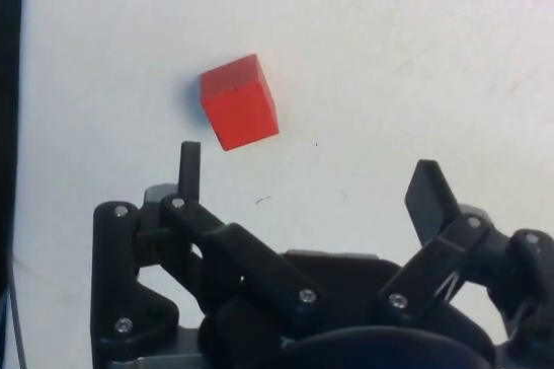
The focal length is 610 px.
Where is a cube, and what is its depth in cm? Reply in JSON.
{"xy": [239, 102], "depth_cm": 47.4}
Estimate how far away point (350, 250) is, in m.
0.634
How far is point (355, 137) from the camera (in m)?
0.552
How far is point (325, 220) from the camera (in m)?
0.609
